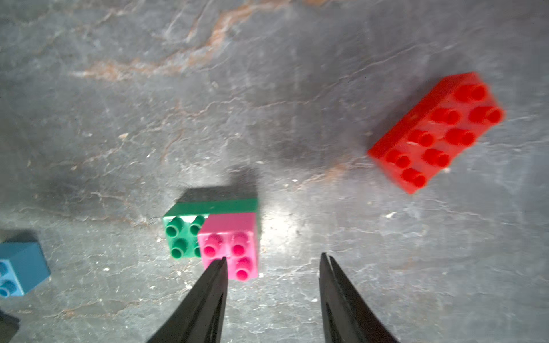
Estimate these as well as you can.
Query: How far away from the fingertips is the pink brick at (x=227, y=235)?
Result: 3.4 cm
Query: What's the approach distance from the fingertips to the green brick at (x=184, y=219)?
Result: 4.0 cm
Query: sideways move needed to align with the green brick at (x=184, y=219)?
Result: 6.1 cm to the left
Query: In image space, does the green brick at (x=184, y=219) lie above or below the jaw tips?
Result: above
